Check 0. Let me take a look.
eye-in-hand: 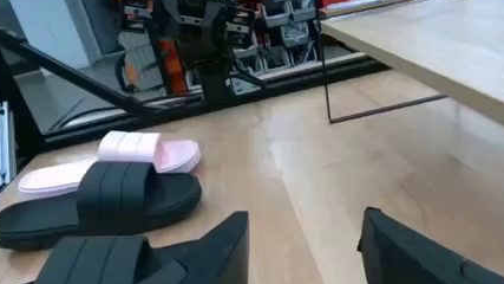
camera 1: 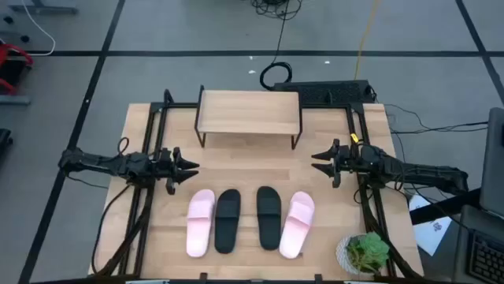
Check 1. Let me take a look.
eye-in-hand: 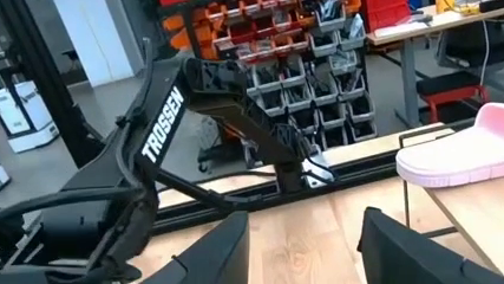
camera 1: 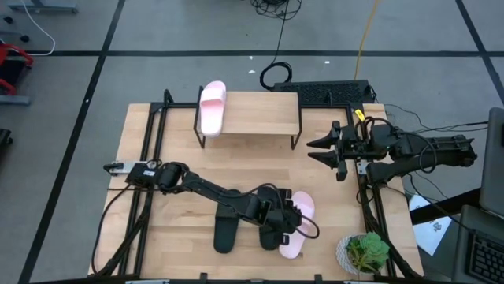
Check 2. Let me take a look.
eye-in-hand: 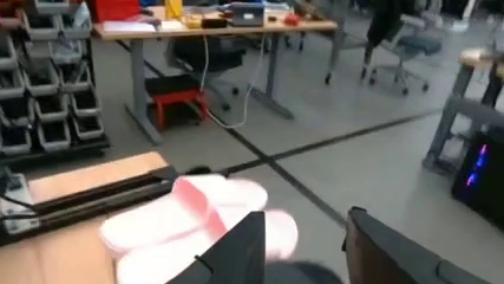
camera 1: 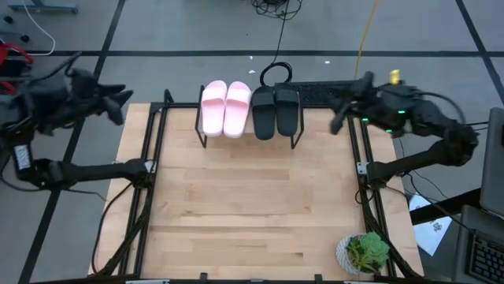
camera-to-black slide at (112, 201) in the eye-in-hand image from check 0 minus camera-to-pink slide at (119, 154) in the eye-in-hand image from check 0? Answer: approx. -9.6cm
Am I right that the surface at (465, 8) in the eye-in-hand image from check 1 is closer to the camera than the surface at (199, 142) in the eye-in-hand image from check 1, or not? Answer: yes
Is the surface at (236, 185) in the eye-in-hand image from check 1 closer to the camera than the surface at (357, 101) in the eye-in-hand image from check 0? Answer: no
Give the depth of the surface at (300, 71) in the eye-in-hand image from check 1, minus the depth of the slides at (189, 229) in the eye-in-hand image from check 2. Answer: 179.7cm
